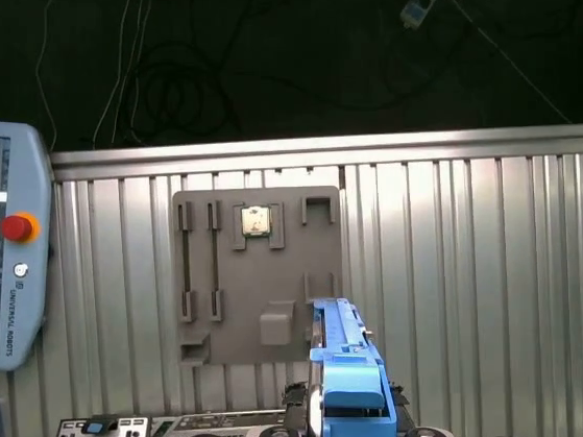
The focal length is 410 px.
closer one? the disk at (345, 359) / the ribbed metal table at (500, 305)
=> the disk
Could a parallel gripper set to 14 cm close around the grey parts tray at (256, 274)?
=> nope
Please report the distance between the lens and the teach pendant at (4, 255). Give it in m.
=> roughly 0.481 m
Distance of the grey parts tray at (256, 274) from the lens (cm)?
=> roughly 51.4 cm
